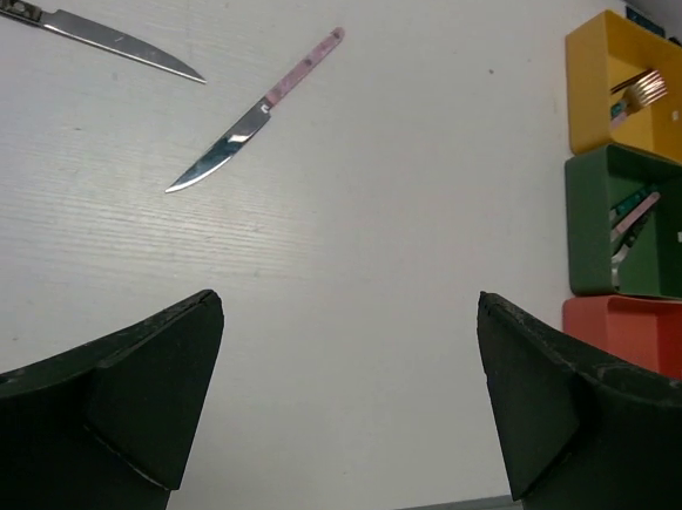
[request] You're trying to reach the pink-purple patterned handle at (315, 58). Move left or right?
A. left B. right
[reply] A
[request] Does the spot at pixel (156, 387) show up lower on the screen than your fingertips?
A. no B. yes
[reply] B
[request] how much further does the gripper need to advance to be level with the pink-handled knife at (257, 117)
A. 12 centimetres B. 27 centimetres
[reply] B
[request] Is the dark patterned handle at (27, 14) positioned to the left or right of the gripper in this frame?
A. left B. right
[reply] A
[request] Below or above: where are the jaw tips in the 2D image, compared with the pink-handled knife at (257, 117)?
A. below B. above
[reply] A
